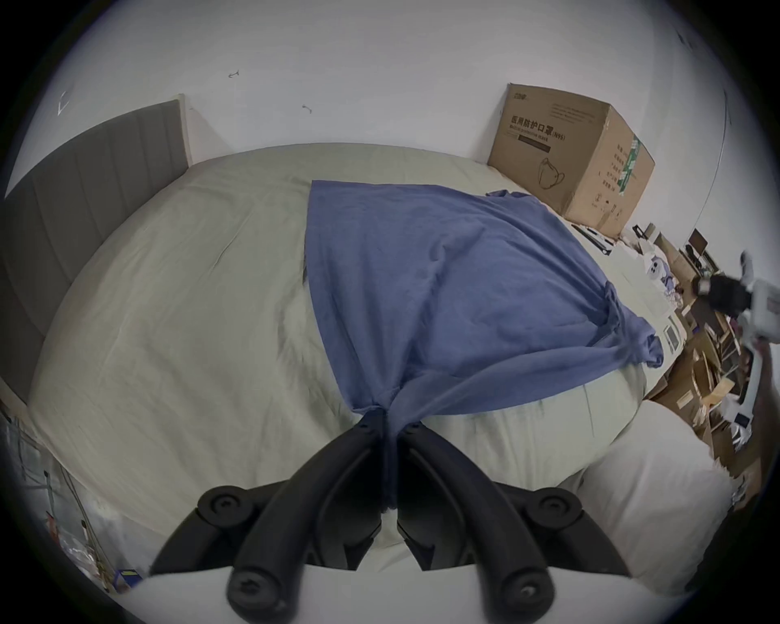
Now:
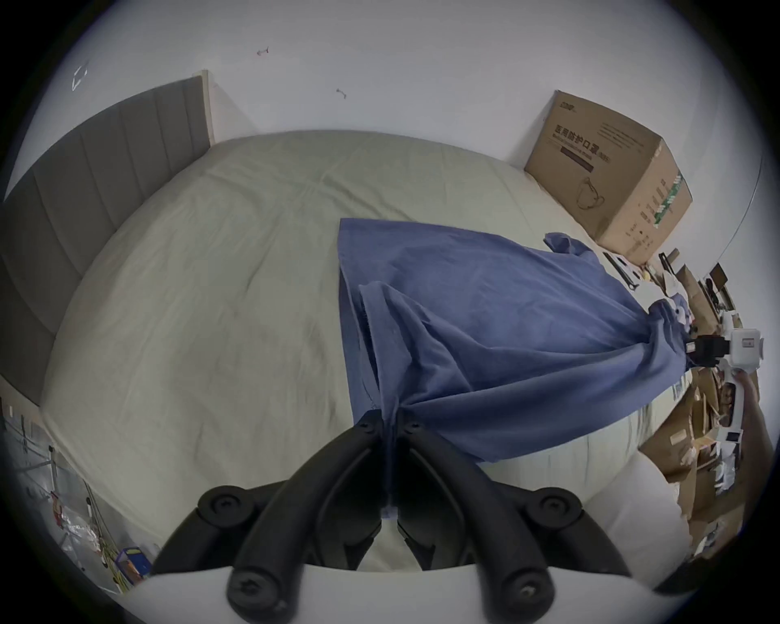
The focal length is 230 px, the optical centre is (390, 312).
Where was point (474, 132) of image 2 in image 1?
[434, 133]
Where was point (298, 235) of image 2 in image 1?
[267, 219]
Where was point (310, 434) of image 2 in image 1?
[267, 374]
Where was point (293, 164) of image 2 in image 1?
[264, 172]
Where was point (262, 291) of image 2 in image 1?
[232, 262]
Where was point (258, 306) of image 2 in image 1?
[228, 273]
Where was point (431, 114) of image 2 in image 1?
[392, 120]
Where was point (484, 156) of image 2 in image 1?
[446, 154]
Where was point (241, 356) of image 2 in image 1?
[209, 313]
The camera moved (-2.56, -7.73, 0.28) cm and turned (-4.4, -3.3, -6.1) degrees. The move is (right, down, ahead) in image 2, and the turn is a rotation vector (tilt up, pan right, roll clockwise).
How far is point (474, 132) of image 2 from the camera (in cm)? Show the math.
In image 1: (434, 133)
Lens distortion: too large to triangulate
Estimated depth: about 77.9 cm
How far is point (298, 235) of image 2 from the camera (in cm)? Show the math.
In image 1: (267, 219)
Lens distortion: too large to triangulate
Estimated depth: about 30.8 cm
